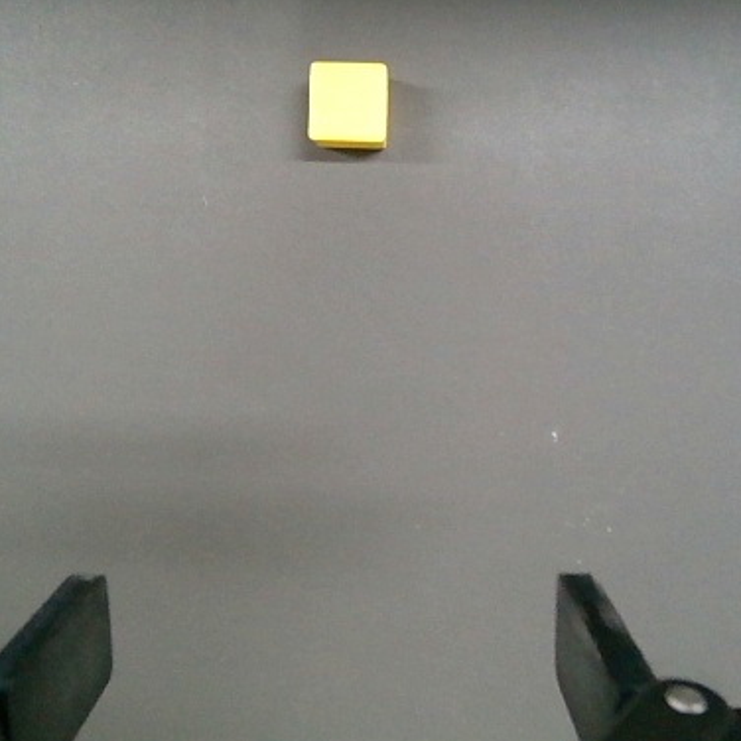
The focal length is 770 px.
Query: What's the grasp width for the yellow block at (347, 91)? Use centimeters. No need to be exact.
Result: 5 cm
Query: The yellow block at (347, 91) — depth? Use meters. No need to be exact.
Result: 0.49 m
